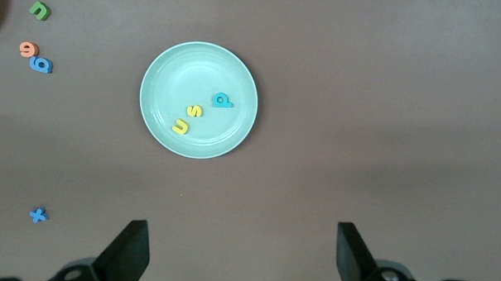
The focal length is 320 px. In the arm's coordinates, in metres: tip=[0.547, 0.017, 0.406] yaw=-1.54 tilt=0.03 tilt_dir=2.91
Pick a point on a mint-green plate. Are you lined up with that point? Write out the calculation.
Mint-green plate: at (194, 70)
Spot straight below the gripper: (260, 113)
Error right in the picture ≈ -0.113 m
Error up in the picture ≈ 0.077 m
Picture right, in the arm's axes = (cos(yaw), sin(yaw)) = (cos(-1.54), sin(-1.54)) = (0.031, -1.000)
Picture up, in the arm's axes = (-sin(yaw), cos(yaw)) = (1.000, 0.031)
Move = error right × picture right + error up × picture up = -0.113 × (0.031, -1.000) + 0.077 × (1.000, 0.031) = (0.073, 0.115) m
New position = tip + move = (0.547, 0.017) + (0.073, 0.115) = (0.620, 0.132) m
Distance to move = √(0.073² + 0.115²) = 0.136 m
Lined up (within 0.02 m)? 0.136 ≥ 0.02, so no
